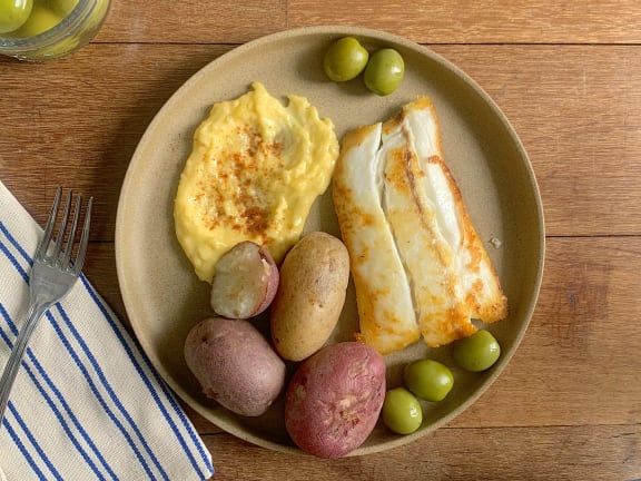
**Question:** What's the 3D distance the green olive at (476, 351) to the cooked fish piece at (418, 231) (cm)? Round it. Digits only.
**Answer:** 8

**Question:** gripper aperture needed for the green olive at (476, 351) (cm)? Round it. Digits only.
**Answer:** 2

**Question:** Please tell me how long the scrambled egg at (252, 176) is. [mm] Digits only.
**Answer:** 121

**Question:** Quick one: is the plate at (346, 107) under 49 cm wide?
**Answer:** yes

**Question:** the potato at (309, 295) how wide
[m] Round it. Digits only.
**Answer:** 0.04

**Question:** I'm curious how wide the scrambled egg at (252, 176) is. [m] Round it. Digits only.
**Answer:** 0.08

